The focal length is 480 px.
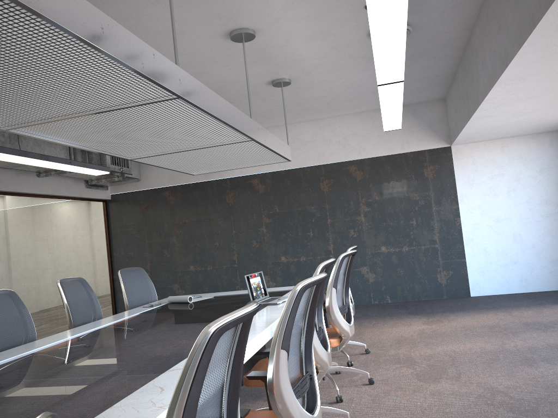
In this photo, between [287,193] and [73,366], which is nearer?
[73,366]

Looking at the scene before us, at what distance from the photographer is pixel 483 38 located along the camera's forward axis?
15.6ft

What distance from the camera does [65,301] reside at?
4.59m

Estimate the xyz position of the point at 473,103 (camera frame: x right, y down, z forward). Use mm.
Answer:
(2300, -1255, 5722)

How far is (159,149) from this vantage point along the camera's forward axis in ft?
15.5

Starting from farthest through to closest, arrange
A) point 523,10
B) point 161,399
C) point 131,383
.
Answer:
1. point 523,10
2. point 131,383
3. point 161,399

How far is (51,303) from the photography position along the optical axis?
25.8ft

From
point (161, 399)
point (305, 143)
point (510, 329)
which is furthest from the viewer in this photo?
point (305, 143)

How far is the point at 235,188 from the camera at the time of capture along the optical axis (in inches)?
356

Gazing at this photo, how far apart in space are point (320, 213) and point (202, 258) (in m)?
2.40

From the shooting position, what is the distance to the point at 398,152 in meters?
8.36

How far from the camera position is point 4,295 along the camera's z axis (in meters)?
3.98

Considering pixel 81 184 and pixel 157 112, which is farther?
pixel 81 184

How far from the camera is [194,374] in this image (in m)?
1.22

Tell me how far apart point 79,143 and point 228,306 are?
1.95 metres

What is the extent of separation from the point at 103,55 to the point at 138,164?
6884 millimetres

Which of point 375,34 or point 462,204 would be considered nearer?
point 375,34

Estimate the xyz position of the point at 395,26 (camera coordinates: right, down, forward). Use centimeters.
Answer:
(65, -103, 272)

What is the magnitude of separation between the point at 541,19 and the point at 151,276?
26.2 feet

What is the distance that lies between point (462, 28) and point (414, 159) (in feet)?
10.9

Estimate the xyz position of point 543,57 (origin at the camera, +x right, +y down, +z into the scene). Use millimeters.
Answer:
(2118, -1215, 3868)

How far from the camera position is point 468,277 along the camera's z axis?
8041mm

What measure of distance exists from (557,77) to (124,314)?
470 centimetres
